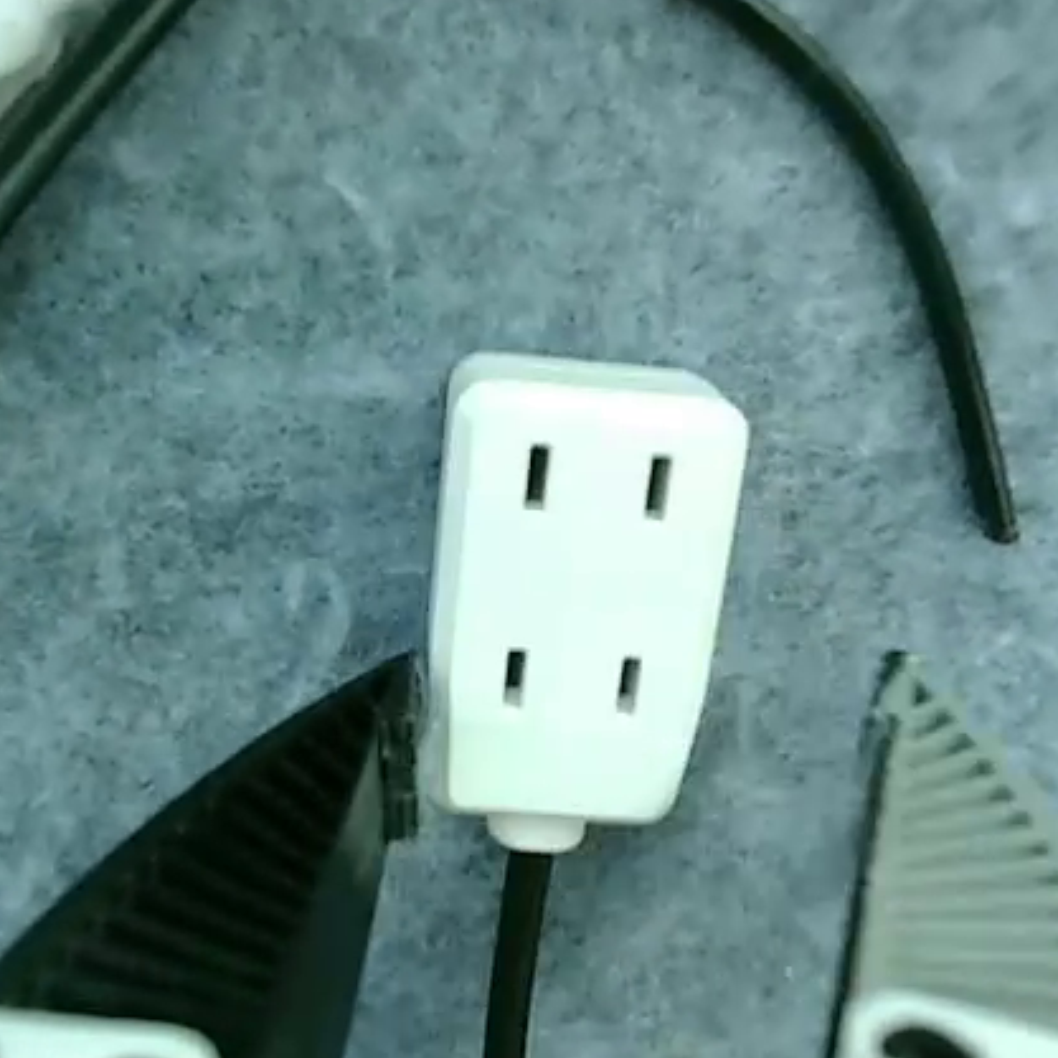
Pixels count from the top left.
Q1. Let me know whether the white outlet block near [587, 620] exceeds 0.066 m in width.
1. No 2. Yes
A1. 1. No

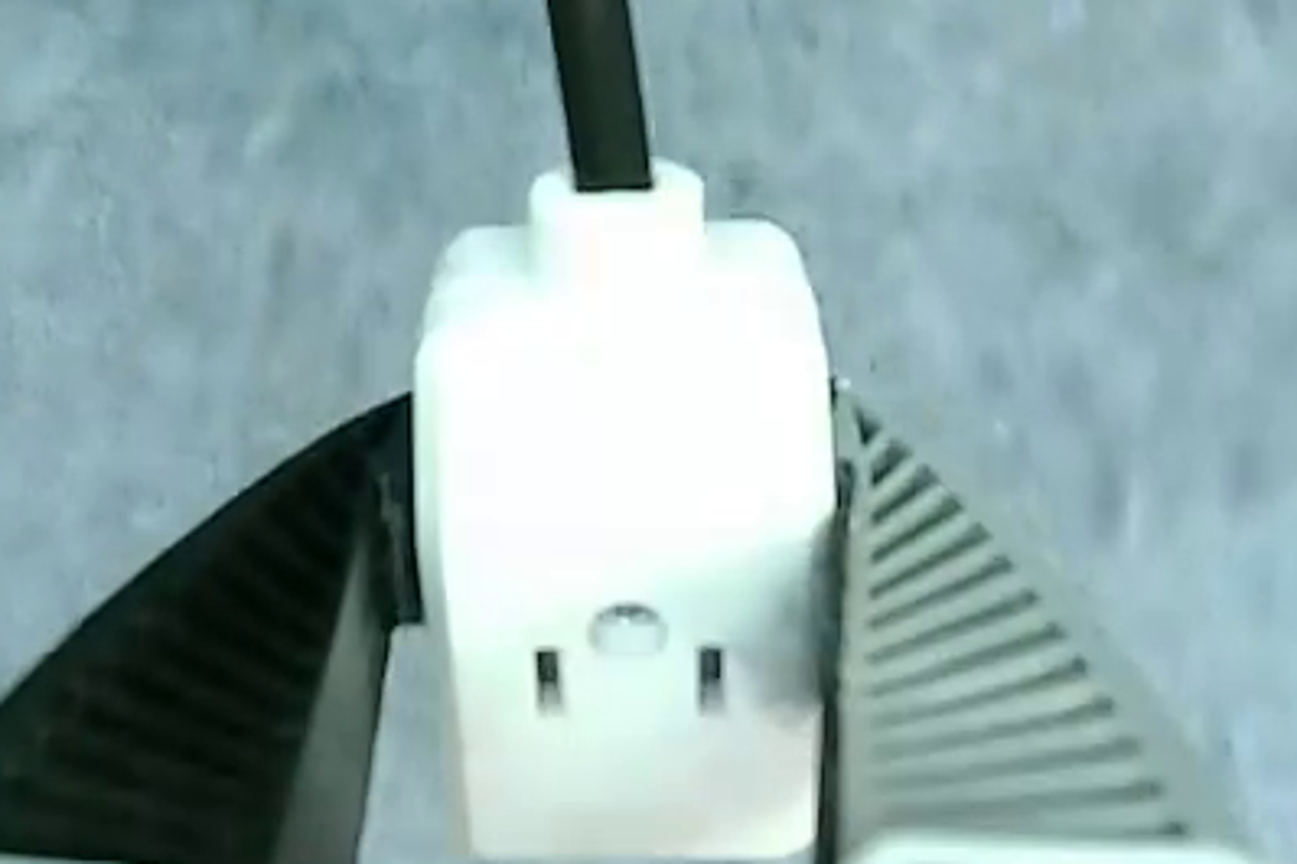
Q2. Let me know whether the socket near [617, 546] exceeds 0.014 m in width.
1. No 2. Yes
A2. 2. Yes

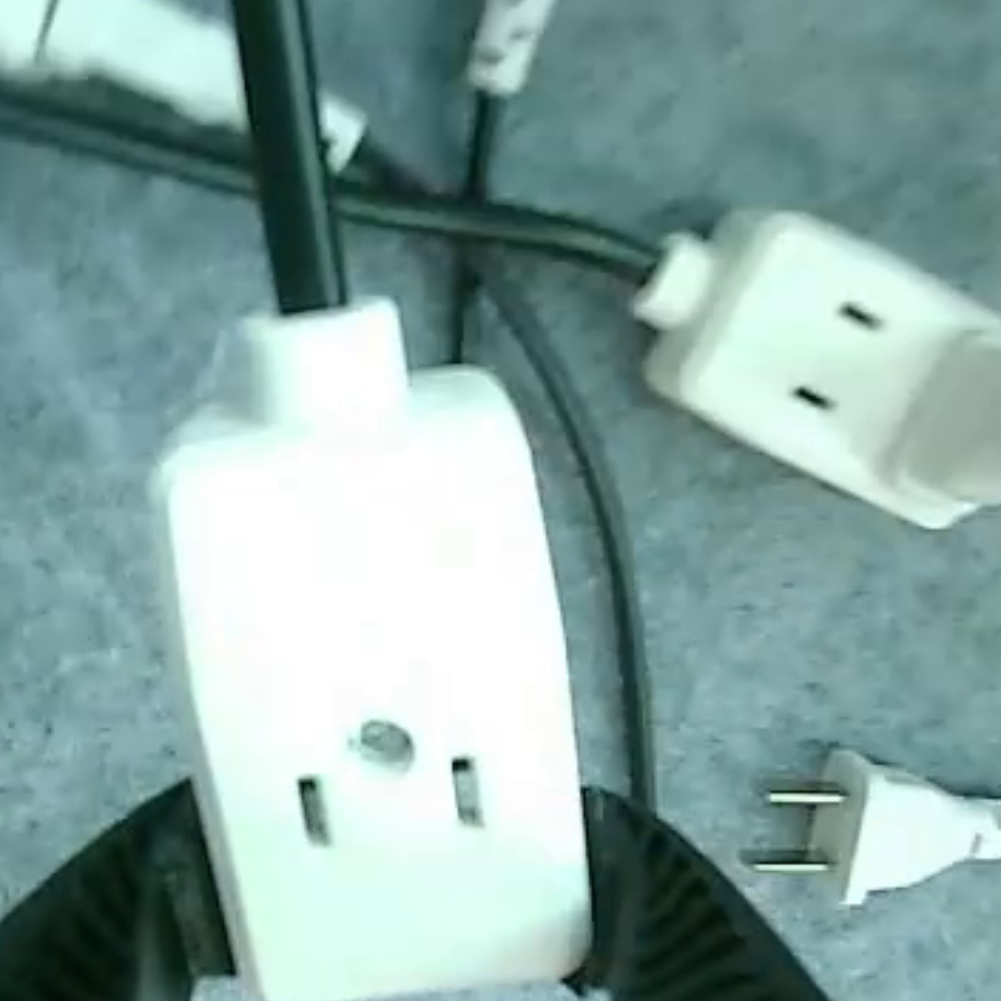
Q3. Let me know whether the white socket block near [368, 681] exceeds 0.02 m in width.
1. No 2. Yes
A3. 2. Yes

